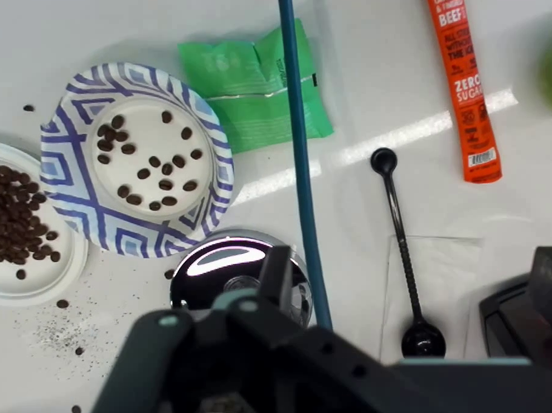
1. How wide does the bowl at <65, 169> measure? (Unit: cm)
The real-world width of the bowl at <65, 169> is close to 14.1 cm.
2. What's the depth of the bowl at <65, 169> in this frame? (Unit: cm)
The camera sees the bowl at <65, 169> at a depth of 34.6 cm.
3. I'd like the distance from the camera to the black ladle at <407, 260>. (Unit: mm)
The black ladle at <407, 260> is at a depth of 392 mm.
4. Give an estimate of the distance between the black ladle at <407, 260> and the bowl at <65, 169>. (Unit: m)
The black ladle at <407, 260> and the bowl at <65, 169> sit about 0.288 m from each other.
